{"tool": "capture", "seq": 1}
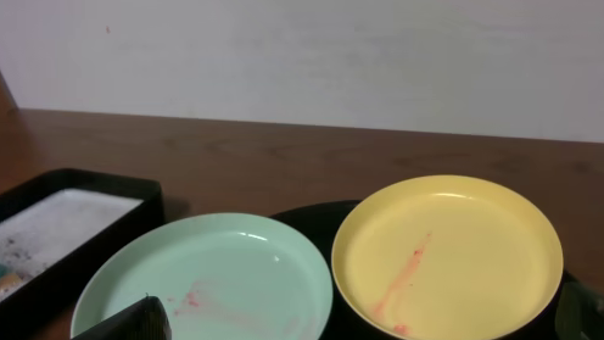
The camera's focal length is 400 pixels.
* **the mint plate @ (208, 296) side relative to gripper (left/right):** Left
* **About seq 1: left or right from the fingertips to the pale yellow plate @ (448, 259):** Right
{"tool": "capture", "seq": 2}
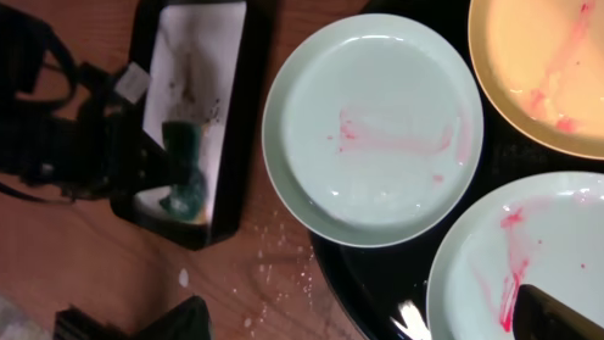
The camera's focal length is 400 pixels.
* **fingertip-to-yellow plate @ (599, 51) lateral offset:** Right by 157 mm
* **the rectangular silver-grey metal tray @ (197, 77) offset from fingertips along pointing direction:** 382 mm
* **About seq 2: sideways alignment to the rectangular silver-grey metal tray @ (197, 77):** Left by 177 mm
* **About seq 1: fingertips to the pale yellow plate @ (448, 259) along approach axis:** 203 mm
